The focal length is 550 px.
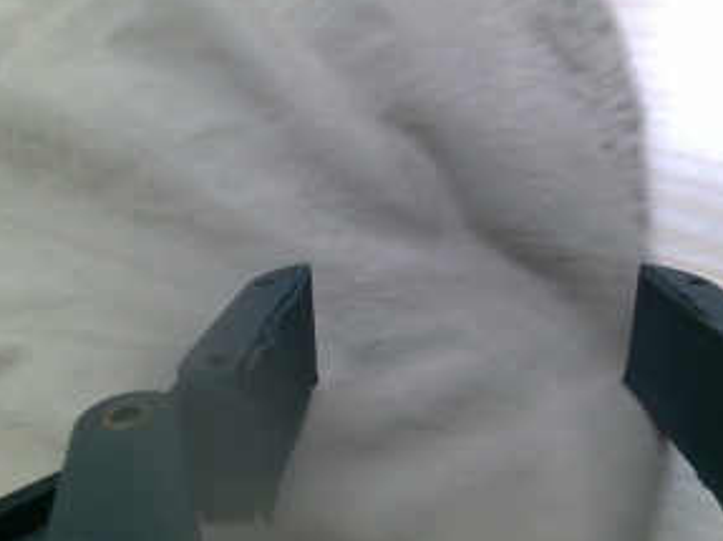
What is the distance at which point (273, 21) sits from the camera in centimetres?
17.7

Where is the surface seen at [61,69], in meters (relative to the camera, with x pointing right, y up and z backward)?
(-0.095, 0.065, -0.186)

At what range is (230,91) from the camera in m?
0.17

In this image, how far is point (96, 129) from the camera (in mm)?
170

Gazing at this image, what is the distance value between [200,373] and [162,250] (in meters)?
0.08

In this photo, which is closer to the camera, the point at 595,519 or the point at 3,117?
the point at 595,519

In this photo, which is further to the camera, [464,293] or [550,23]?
[550,23]

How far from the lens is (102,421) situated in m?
0.07

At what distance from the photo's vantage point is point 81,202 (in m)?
0.16

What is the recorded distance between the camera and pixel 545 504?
0.09 m

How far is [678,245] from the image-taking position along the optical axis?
13.1cm

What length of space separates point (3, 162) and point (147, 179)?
0.05 m

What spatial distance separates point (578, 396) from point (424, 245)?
0.160ft

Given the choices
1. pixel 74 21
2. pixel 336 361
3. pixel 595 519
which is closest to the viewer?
pixel 595 519

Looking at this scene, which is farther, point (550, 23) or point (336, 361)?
point (550, 23)

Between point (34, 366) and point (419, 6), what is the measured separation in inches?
5.61

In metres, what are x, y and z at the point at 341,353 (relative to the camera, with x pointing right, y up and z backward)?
(-0.004, -0.017, -0.116)

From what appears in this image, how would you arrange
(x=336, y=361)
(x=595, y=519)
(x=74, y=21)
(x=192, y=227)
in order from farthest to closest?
(x=74, y=21) > (x=192, y=227) > (x=336, y=361) > (x=595, y=519)

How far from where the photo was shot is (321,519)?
94 millimetres

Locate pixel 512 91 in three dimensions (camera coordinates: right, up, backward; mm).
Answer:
(41, 48, -143)

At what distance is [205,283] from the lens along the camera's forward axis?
0.452 ft

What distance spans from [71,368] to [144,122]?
7.8 centimetres

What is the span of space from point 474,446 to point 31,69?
7.23 inches
